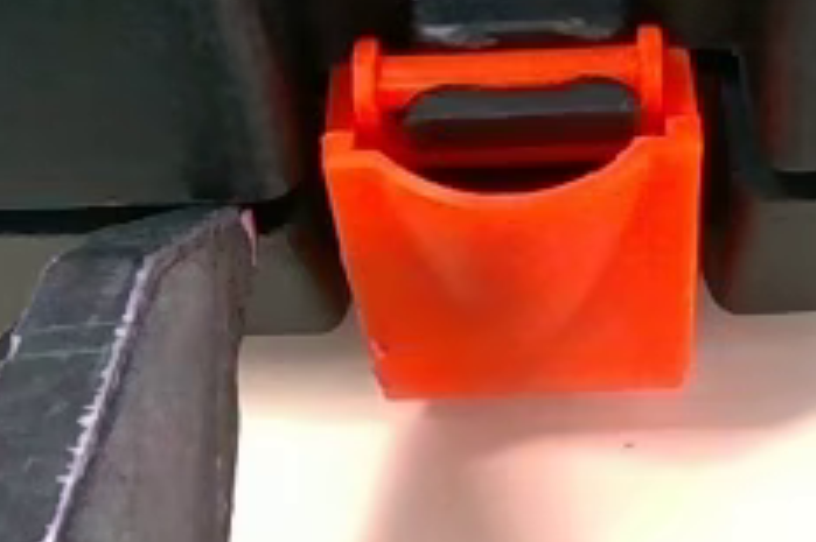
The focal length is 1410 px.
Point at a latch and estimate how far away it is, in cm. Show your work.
Position in the image: (523, 229)
Edge pixels: (334, 226), (701, 204)
Apparent size = √((701 - 334)² + (226 - 204)²) = 368 px
Physical size ≈ 2.7 cm
Depth = focal length · physical size / apparent size = 1410 · 2.7 / 368 = 10.3 cm
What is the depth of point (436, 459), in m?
0.13
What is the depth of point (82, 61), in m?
0.09
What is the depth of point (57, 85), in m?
0.10
